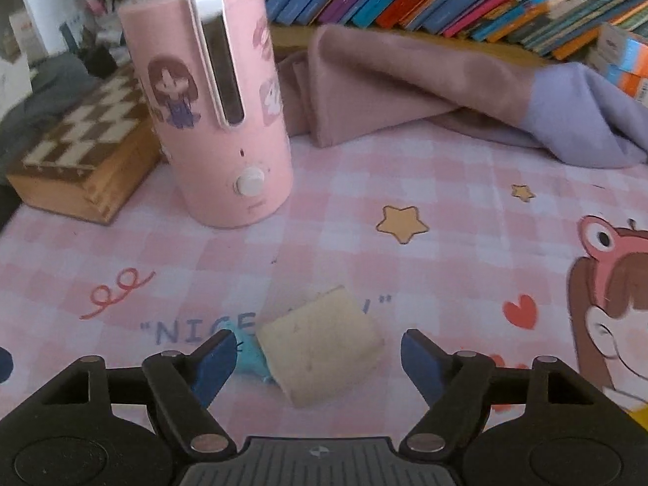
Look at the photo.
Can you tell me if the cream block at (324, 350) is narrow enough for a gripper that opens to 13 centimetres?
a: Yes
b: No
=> a
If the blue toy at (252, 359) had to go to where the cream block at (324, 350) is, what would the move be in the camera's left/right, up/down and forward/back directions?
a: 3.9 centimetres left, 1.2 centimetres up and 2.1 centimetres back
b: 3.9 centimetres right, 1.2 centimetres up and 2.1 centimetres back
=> b
